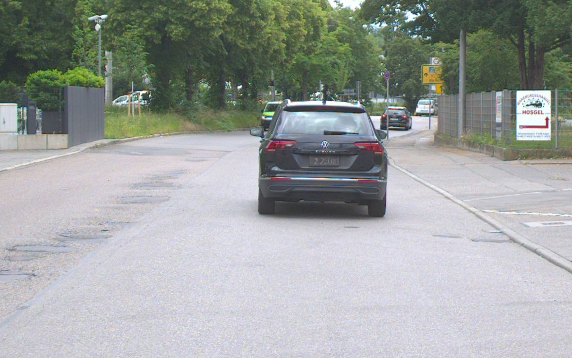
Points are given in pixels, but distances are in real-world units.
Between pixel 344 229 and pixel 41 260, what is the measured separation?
5.37 meters

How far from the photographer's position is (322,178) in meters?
21.6

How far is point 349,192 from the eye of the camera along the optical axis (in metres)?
21.6

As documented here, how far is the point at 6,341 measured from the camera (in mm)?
10532

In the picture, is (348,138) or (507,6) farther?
(507,6)

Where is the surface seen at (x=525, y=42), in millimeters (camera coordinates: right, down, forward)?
(8272, -4658, 55640)

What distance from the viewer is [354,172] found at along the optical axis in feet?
71.0

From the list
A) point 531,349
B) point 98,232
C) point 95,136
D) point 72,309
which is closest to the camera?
point 531,349

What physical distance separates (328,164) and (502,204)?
181 inches

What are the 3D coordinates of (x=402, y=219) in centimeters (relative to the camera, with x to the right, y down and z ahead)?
(163, 56, 2264)

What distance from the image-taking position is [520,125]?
4207 centimetres

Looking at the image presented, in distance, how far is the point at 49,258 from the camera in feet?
52.9

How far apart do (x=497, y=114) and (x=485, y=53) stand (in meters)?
8.14

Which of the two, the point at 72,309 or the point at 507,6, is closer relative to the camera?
the point at 72,309

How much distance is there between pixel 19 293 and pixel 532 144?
2959cm

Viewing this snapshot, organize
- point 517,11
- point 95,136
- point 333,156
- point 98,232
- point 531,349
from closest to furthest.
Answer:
point 531,349 → point 98,232 → point 333,156 → point 517,11 → point 95,136

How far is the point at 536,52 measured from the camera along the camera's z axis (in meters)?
51.7

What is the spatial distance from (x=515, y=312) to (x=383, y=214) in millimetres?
10882

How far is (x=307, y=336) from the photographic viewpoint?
1092 centimetres

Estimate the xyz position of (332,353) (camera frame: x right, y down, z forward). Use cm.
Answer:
(29, 109, 1023)

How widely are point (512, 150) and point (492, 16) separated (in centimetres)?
817

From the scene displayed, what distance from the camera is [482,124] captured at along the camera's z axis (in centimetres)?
5118

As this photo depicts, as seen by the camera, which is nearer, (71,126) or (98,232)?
(98,232)
